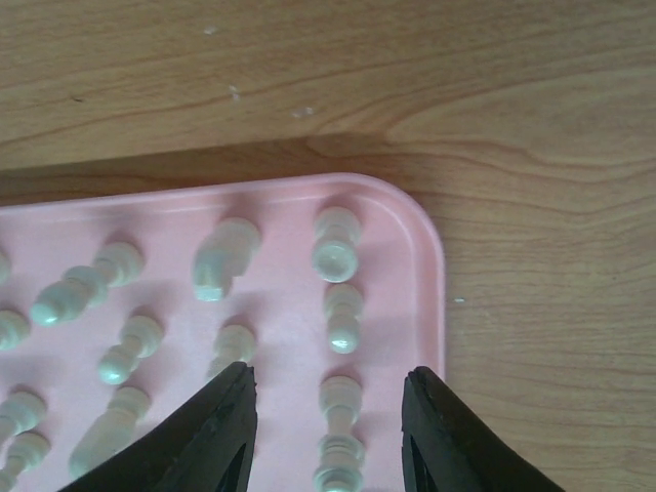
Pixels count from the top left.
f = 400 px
Operator: i need the depth for the pink tray near x=431, y=277
(a) 24.5 centimeters
(b) 13.9 centimeters
(c) 4.5 centimeters
(d) 7.9 centimeters
Robot: (b)
Operator: How far into the scene is the spot at x=276, y=50, counting from the camera?
(a) 2.7 centimeters
(b) 1.2 centimeters
(c) 12.6 centimeters
(d) 5.8 centimeters
Robot: (c)
Operator: Guess how far the spot at x=318, y=73 is from the lens.
(a) 12.8 centimeters
(b) 56.0 centimeters
(c) 26.7 centimeters
Robot: (a)
